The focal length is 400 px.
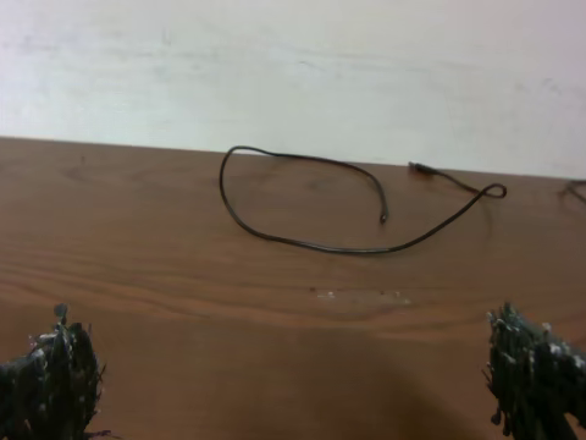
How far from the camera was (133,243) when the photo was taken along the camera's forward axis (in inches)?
16.05

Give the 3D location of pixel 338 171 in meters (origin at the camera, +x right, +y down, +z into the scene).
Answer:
(0.066, -0.070, 0.573)

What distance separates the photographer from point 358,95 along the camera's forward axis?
557 mm

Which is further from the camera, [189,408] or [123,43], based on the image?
[123,43]

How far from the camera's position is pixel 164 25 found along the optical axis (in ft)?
1.719

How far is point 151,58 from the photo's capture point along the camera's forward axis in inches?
21.52

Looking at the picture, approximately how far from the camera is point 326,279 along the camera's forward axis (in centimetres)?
37.6

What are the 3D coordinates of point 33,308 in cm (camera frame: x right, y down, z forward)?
(-21.7, 7.4, 32.4)

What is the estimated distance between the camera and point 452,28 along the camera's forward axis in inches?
20.03

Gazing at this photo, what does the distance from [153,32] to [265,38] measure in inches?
6.05

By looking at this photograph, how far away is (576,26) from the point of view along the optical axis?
0.502 m

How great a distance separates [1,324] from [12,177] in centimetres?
28.4

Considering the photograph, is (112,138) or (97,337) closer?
(97,337)

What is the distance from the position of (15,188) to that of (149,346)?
339mm

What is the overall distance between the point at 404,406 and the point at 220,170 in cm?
39.3

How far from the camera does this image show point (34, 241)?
0.401 m

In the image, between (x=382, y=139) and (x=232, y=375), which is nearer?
(x=232, y=375)

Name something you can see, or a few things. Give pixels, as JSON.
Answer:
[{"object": "looped black cable", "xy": [361, 252]}]
